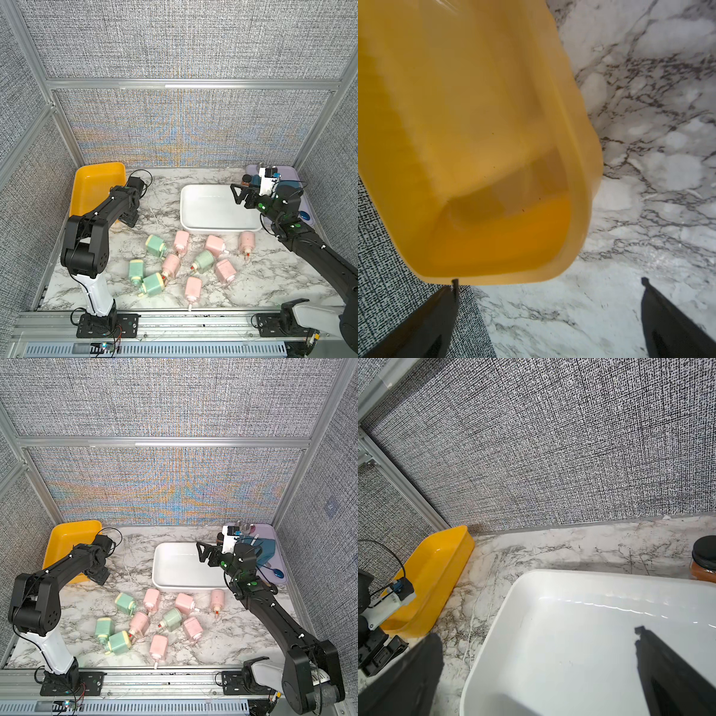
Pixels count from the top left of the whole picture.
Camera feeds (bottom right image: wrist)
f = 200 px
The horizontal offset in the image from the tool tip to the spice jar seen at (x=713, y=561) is 208 mm to the right.
